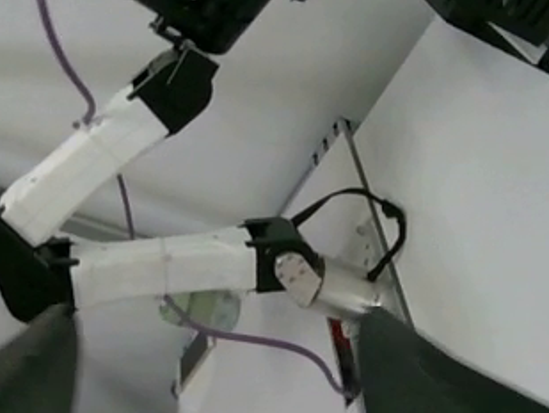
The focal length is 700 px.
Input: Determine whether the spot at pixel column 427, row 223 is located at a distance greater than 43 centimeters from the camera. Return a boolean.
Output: True
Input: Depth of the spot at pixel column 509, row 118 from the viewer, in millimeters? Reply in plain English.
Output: The camera is separated from the spot at pixel column 509, row 118 by 713 millimeters.
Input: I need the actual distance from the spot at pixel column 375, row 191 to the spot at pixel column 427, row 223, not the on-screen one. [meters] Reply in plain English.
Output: Straight-line distance, the spot at pixel column 375, row 191 to the spot at pixel column 427, row 223: 0.139 meters.
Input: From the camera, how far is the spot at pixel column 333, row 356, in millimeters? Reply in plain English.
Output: The distance from the camera to the spot at pixel column 333, row 356 is 858 millimeters.
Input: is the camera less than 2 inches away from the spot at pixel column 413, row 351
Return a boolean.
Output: False
